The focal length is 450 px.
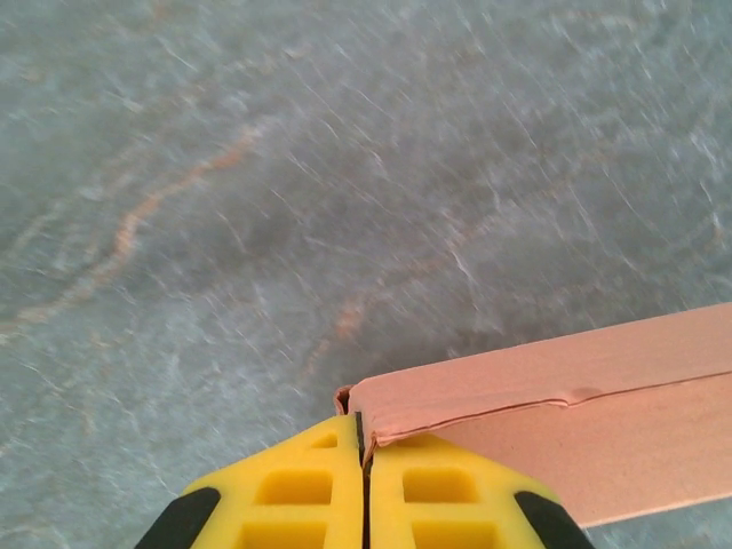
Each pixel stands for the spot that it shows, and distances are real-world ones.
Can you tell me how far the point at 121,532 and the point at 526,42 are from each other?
31.0 centimetres

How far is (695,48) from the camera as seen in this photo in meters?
0.246

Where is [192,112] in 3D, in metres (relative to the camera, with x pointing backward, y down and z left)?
(-0.225, -0.082, 0.084)

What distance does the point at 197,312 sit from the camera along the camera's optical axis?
0.210m

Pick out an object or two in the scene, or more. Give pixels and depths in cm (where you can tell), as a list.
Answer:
- flat orange-brown paper box (595, 423)
- grey marbled tabletop (286, 172): 22.2 cm

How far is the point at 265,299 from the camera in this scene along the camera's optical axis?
21.2 centimetres

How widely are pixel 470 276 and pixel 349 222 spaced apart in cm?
6.5

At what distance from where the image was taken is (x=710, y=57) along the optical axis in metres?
0.246

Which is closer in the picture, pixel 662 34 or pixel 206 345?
pixel 206 345

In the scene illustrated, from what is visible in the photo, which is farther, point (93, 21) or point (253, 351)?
point (93, 21)

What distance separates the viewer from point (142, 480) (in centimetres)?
19.7

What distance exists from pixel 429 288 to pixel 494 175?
6.8cm

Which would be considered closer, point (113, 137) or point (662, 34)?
point (113, 137)

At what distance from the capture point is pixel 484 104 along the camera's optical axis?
0.234 m

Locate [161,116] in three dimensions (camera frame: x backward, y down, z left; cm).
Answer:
(-22.3, -8.0, 9.9)

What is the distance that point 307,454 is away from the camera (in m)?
0.074

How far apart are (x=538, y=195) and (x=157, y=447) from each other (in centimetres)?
21.8

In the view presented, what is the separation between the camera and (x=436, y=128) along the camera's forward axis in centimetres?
23.0
